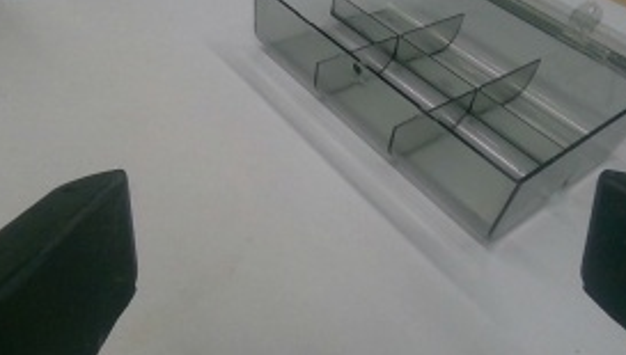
Between point <267, 85> and point <294, 177>, the object deeper in the scene is point <267, 85>.
Between point <237, 342> and the box at <459, 90>, the object deeper in the scene is the box at <459, 90>.
Between point <88, 289> and point <33, 83>, the object deeper in the scene is point <33, 83>.
